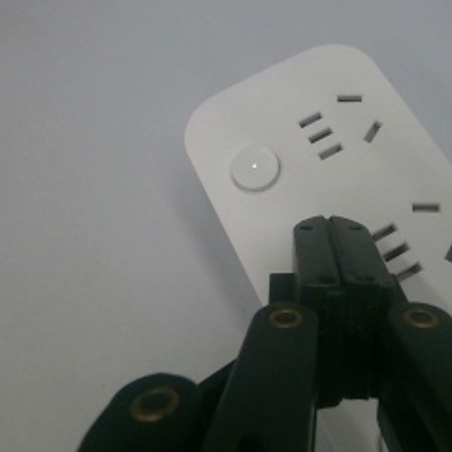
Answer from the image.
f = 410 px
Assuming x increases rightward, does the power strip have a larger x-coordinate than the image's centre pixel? yes
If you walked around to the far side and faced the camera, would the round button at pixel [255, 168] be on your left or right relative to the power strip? right
